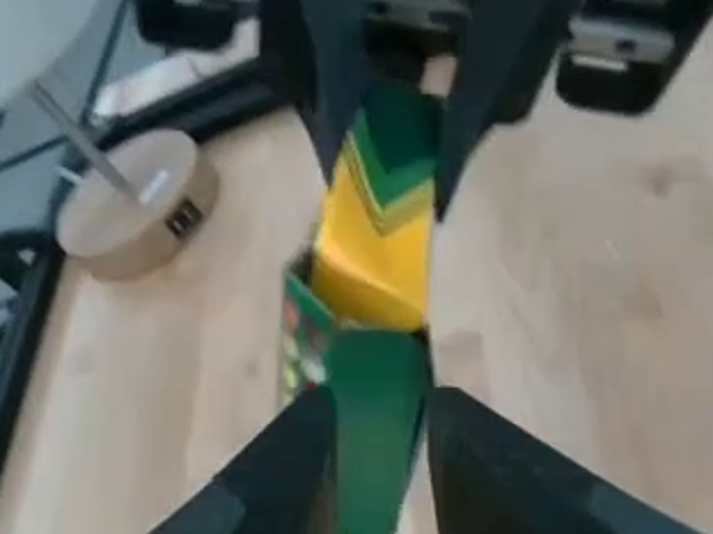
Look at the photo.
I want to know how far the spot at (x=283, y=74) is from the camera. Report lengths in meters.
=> About 0.238 m.
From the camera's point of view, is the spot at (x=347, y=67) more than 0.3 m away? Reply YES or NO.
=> NO
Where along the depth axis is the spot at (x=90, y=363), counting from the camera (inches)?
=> It's roughly 21.2 in from the lens.
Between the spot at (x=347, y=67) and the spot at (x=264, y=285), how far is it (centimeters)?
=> Best guess: 32.1 cm.
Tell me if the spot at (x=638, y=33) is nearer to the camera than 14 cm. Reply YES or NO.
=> NO
